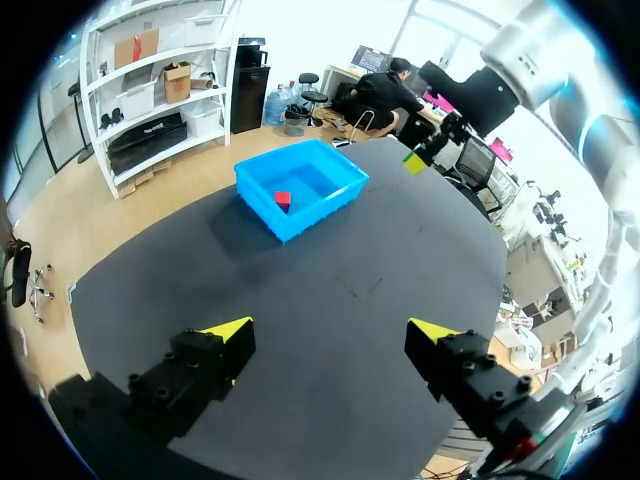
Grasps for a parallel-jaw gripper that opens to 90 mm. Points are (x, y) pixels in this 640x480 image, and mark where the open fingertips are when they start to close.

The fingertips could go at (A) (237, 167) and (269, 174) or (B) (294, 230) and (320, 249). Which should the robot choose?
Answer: A

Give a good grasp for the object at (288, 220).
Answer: [[324, 195], [342, 212]]

